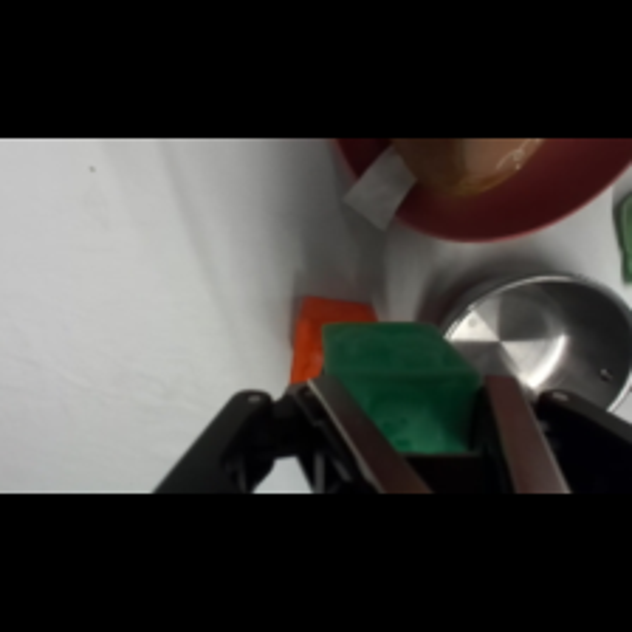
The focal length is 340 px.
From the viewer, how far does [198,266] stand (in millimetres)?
263

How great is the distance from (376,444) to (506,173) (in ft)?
0.53

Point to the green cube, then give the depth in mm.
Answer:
[396,385], 118 mm

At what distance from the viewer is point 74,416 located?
31.1 cm

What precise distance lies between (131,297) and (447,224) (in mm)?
239

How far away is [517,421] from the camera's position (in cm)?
9.0

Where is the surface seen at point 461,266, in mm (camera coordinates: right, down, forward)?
(108, -40, 256)

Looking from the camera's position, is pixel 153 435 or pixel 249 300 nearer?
pixel 249 300

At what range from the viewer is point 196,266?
263 mm

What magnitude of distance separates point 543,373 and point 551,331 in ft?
0.12

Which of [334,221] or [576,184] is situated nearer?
[576,184]

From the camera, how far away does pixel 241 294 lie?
26.9 centimetres

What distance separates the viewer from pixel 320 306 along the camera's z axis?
0.25 m

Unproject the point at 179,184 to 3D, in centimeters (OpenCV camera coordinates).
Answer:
(-9.9, -9.7, 24.4)

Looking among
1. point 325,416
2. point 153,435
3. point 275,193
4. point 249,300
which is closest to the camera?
point 325,416

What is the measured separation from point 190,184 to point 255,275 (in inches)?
3.07

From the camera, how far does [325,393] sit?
0.10 m

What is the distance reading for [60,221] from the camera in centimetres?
25.6
